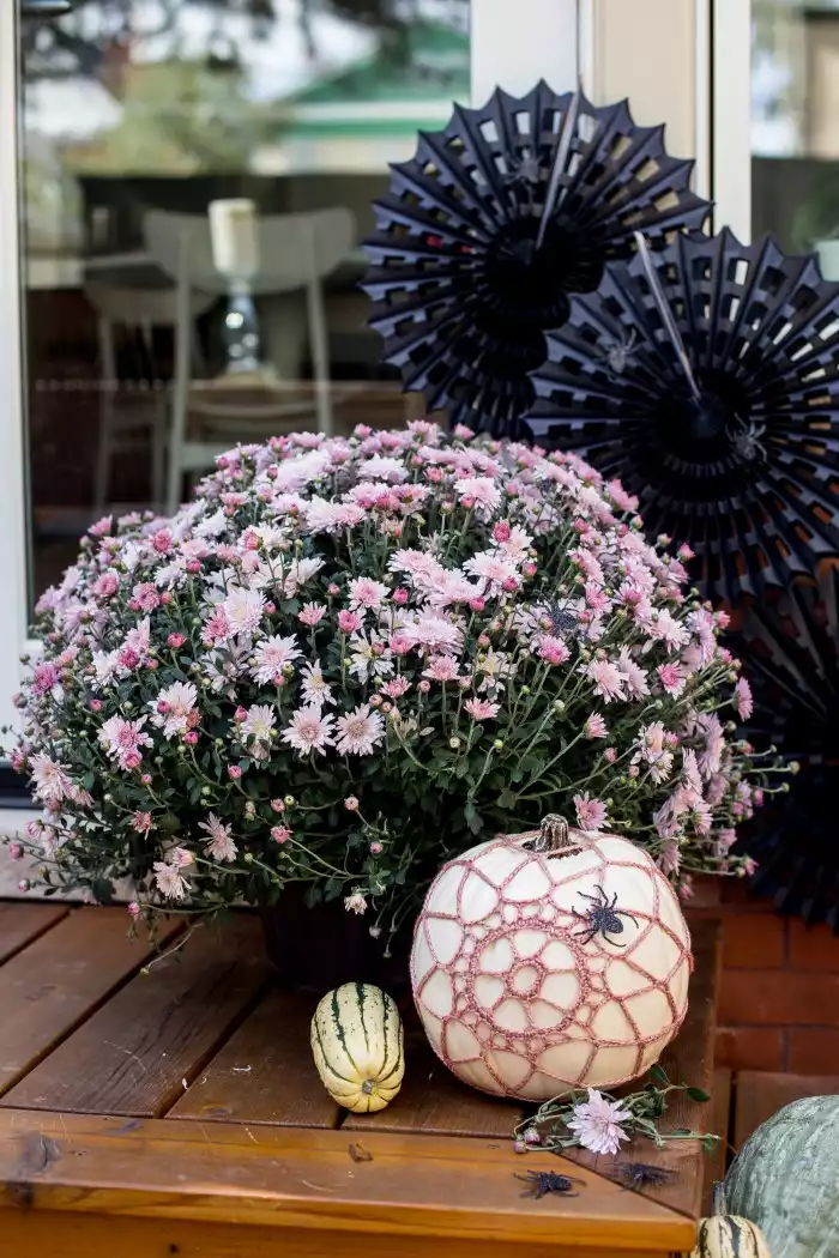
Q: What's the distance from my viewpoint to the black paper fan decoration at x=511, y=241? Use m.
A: 2.15 m.
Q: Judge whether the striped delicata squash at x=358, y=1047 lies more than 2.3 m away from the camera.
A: No.
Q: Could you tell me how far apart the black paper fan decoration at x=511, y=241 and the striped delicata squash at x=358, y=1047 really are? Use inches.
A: 34 in.
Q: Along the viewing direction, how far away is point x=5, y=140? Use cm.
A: 245 cm.
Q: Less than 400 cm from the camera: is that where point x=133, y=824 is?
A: Yes.
